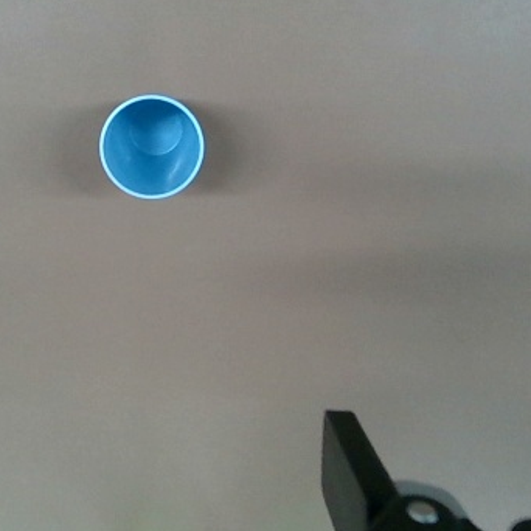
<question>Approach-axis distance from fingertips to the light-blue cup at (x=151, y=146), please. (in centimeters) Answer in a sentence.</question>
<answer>The axial distance from the jaws to the light-blue cup at (x=151, y=146) is 40.2 cm.</answer>
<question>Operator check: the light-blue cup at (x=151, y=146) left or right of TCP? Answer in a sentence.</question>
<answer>With respect to the fingers, the light-blue cup at (x=151, y=146) is located on the left.</answer>
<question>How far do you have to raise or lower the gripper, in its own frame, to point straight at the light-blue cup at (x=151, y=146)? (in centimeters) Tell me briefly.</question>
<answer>Go 6.7 cm up.</answer>
